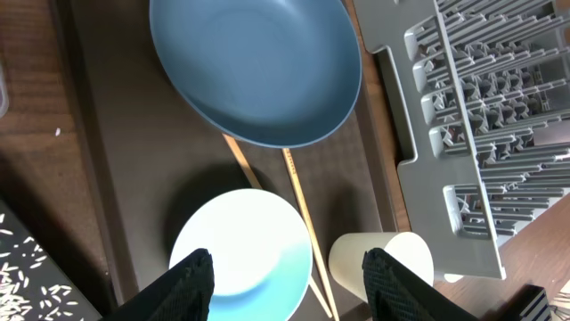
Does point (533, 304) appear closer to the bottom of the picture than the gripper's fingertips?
yes
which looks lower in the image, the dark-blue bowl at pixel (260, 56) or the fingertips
the fingertips
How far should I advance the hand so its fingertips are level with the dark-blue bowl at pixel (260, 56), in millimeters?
about 250 mm
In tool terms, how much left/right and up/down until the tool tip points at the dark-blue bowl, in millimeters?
28 mm to the left, then 37 mm up
